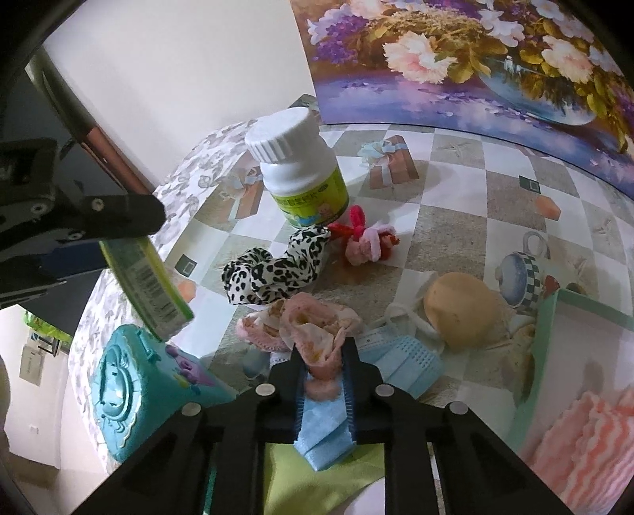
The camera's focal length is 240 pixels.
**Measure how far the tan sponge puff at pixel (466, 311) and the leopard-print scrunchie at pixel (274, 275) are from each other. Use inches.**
4.8 inches

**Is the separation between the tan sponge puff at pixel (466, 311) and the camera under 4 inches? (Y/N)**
N

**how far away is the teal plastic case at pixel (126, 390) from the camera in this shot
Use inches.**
3.5 inches

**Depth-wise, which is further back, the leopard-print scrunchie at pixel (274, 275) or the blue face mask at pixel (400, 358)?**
the leopard-print scrunchie

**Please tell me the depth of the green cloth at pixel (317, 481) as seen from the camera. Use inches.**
3.8 inches

